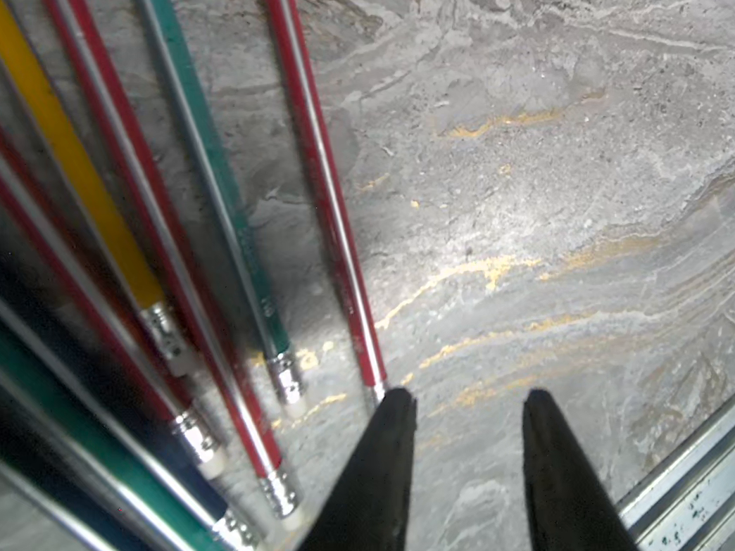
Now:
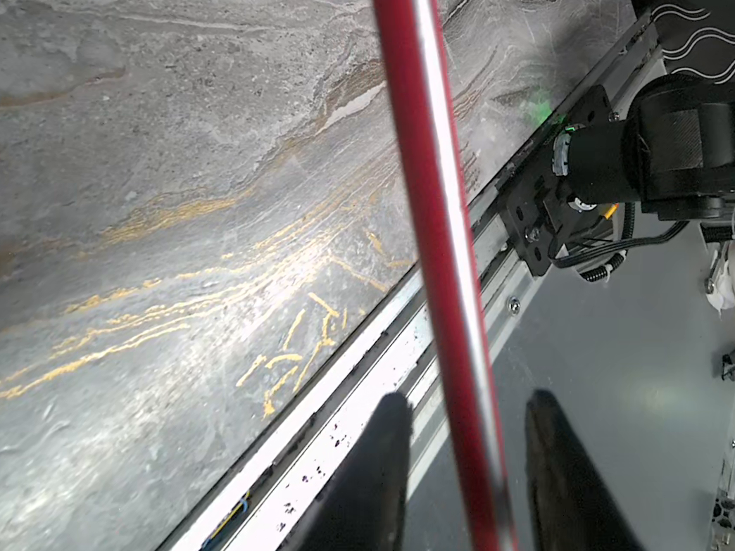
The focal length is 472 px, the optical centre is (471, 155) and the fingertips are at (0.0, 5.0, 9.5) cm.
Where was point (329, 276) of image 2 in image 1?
[720, 337]
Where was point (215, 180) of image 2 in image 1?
[650, 216]
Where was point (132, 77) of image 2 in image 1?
[608, 98]
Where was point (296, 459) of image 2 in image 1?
[659, 520]
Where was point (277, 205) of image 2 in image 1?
[692, 250]
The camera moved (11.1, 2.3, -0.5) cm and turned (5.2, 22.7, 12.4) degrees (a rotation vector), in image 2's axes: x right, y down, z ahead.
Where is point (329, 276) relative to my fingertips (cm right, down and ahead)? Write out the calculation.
In image 1: (720, 337)
Lens distortion: small
Without the rotation = (720, 337) rotated by (-5.2, -22.7, -12.4) degrees = (552, 327)
Parallax in x = 552 − 329 = 223 px
Pixels from centre = 552 − 471 = 81 px
Depth = (focal length × move right − pixels from centre × move ahead) ÷ parallax = (472 × 11.1 − 81 × (-0.5)) ÷ 223 = (5239.2 − (-40.5)) ÷ 223 = 5279.7 ÷ 223 = 23.7 cm
Right of the camera ≈ -7.1 cm
Down from the camera ≈ 5.7 cm
From the fingertips = (right, down, depth) − fingertips = (-7.1, 5.7, 23.7) − (0.0, 5.0, 9.5) = (-7.1, 0.7, 14.2) cm
Between the fingers? no
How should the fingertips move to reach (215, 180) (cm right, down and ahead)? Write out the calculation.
In image 1: (650, 216)
Lens distortion: small
Without the rotation = (650, 216) rotated by (-5.2, -22.7, -12.4) degrees = (470, 236)
Parallax in x = 470 − 215 = 255 px
Pixels from centre = 470 − 471 = -1 px
Depth = (focal length × move right − pixels from centre × move ahead) ÷ parallax = (472 × 11.1 − (-1) × (-0.5)) ÷ 255 = (5239.2 − 0.5) ÷ 255 = 5238.7 ÷ 255 = 20.5 cm
Right of the camera = (x − centre x) × depth ÷ focal length = (215 − 471) × 20.5 ÷ 472 = -11.1 cm
Down from the camera = (y − centre y) × depth ÷ focal length = (180 − 155) × 20.5 ÷ 472 = 1.1 cm
From the fingertips = (right, down, depth) − fingertips = (-11.1, 1.1, 20.5) − (0.0, 5.0, 9.5) = (-11.1, -3.9, 11.0) cm
Between the fingers? no
